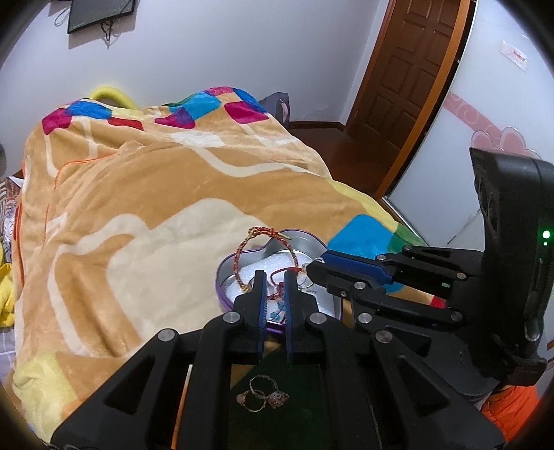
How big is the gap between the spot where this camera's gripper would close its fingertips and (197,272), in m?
0.090

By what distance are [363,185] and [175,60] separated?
1.527 m

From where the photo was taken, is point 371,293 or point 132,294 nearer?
point 371,293

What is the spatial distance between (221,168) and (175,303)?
0.582 ft

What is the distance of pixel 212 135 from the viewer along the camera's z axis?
50.8 centimetres

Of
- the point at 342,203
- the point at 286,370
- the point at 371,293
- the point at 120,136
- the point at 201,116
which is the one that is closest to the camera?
the point at 371,293

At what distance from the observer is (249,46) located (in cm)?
102.3

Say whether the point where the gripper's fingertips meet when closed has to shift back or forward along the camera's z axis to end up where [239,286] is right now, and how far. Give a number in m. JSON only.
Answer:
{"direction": "forward", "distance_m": 0.026}

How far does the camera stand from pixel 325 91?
5.370ft

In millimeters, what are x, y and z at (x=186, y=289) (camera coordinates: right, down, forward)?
(-79, 58, 168)

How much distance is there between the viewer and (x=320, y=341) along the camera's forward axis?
0.069 meters

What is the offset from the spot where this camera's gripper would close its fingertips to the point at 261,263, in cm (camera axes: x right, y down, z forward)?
(-1.3, 0.0, 5.1)

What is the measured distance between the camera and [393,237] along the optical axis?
0.837 feet

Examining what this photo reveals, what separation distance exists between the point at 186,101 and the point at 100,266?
0.617 meters

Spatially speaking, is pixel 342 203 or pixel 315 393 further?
pixel 342 203

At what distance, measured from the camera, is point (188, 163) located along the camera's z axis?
250 millimetres

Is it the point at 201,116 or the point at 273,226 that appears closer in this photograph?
the point at 273,226

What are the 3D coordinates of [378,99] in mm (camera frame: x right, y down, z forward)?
(924, -1124, 1544)

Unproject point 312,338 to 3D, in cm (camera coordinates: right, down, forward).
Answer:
(1.3, 4.4, 7.2)

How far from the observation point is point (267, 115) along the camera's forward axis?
60.0 cm

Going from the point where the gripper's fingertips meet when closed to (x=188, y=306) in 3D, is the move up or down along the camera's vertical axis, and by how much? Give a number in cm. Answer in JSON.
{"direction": "down", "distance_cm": 3.5}

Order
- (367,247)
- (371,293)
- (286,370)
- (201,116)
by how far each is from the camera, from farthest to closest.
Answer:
(201,116)
(367,247)
(286,370)
(371,293)

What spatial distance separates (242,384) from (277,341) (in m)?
0.044

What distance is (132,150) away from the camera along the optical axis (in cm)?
27.4

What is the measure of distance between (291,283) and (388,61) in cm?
209.7

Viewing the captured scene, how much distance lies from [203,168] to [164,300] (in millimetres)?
169

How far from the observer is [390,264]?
0.443ft
